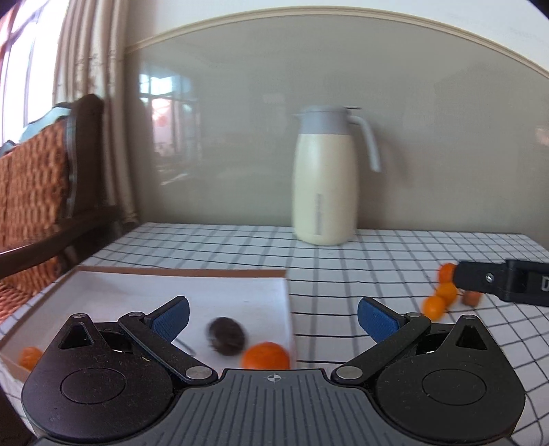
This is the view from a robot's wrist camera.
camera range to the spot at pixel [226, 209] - 66.2 cm
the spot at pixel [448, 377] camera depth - 5.0 cm
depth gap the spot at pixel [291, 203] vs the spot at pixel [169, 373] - 56.6 cm
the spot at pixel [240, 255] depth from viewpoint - 47.1 cm
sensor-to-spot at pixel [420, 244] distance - 49.0 cm
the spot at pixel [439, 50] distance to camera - 41.9 cm
